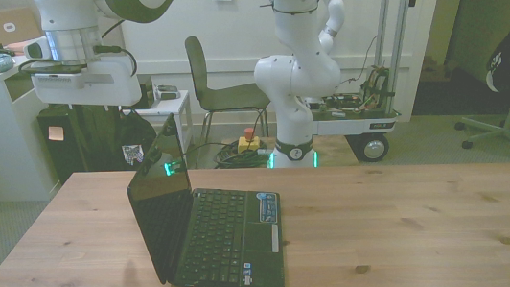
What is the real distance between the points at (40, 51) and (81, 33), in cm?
8.4
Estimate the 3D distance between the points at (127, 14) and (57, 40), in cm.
12.1
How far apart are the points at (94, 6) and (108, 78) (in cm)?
11.6
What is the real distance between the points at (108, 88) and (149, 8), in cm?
15.0
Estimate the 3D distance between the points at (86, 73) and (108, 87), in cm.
4.5
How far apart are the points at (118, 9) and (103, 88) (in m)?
0.134
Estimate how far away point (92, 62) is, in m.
0.624
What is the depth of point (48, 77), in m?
0.666
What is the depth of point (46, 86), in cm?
67.4
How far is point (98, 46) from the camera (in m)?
0.623
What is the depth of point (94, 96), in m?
0.656
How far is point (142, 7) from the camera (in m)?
0.565
